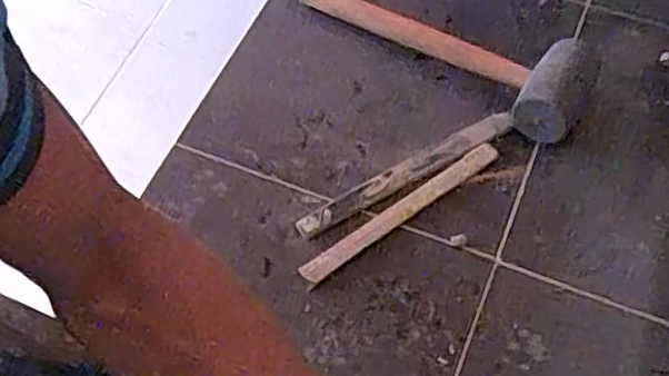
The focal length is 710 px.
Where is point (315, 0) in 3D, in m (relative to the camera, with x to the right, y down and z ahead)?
(-0.020, -0.190, 0.726)

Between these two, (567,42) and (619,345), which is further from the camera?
(567,42)

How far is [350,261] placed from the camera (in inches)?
22.63

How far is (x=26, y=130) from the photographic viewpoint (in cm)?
27.2

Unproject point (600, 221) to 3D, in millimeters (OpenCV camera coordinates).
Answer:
(223, 28, 599)

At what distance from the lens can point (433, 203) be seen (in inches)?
23.55

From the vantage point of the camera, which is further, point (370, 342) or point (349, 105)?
point (349, 105)

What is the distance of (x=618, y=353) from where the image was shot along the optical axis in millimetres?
535

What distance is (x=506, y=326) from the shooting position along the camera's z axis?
547 millimetres

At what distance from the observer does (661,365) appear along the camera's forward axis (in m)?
0.530

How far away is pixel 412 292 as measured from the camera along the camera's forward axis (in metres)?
0.563

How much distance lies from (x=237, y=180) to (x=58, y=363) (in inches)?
9.36

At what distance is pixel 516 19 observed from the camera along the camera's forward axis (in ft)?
2.597

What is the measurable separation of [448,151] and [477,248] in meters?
0.091

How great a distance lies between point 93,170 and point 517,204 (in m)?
0.385

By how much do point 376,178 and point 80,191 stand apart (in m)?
0.326

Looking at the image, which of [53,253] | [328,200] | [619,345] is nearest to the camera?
[53,253]

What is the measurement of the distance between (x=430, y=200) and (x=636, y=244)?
0.172 metres

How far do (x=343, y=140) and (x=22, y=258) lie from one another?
0.367 m

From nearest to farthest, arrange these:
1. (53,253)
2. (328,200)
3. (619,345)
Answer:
(53,253), (619,345), (328,200)

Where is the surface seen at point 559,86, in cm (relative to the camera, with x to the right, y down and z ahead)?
(19.9, -9.0, 63.3)

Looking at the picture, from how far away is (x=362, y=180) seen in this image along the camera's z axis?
0.607 m
